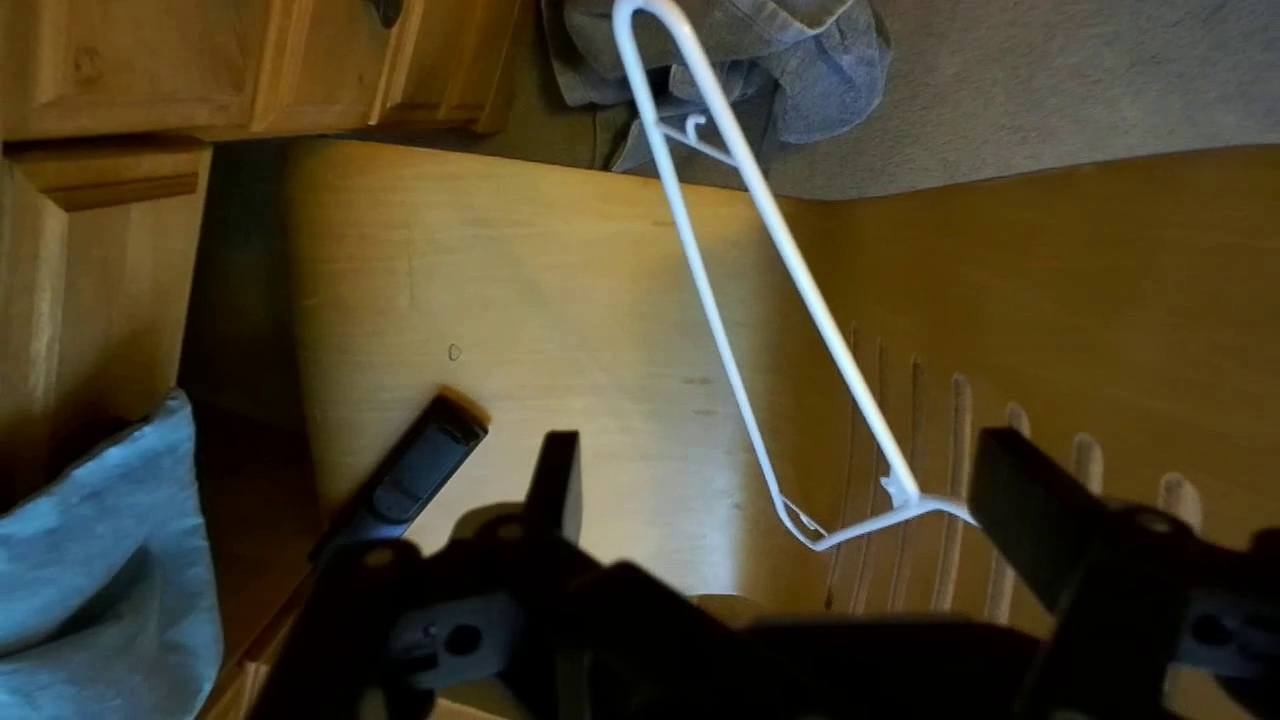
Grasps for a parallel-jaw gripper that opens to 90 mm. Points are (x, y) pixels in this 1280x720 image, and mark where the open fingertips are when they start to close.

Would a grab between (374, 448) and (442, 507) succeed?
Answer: Yes

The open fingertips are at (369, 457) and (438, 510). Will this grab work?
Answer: Yes

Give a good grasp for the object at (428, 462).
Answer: [[375, 452], [444, 500]]

